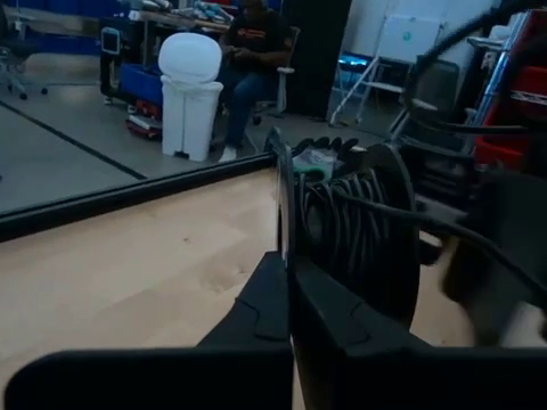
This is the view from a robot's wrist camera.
So how far away from us is the spot at pixel 92,125 in this picture (feet)? Reply in plain English. Measured from the camera, the spot at pixel 92,125 is 10.9 ft away.
How much distance separates the camera from the spot at pixel 227,68 (feet)? Reply in plain English. The z-distance from the camera to the spot at pixel 227,68 is 9.4 ft.
If I'm looking through this camera, how far away is the spot at pixel 206,131 (feet)? Reply in plain English. The z-distance from the camera to the spot at pixel 206,131 is 9.4 ft.
Depth check: is the spot at pixel 507,191 in front of the spot at pixel 336,162 from the camera's point of view? Yes
